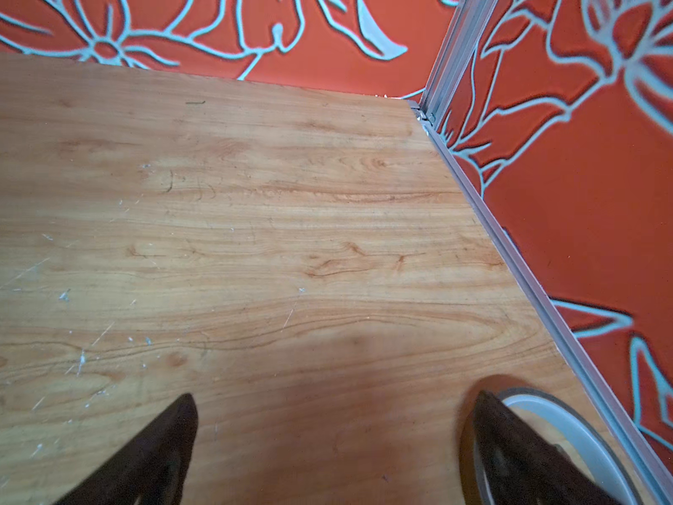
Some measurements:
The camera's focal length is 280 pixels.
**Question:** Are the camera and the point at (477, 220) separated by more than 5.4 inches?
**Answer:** yes

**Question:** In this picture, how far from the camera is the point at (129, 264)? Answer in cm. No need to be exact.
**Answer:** 19 centimetres

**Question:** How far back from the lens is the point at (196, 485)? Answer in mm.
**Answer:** 132 millimetres

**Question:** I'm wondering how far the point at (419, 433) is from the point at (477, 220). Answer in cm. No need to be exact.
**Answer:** 20 centimetres

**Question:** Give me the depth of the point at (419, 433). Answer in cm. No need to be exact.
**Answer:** 16 centimetres

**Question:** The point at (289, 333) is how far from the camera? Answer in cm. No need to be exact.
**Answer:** 18 centimetres

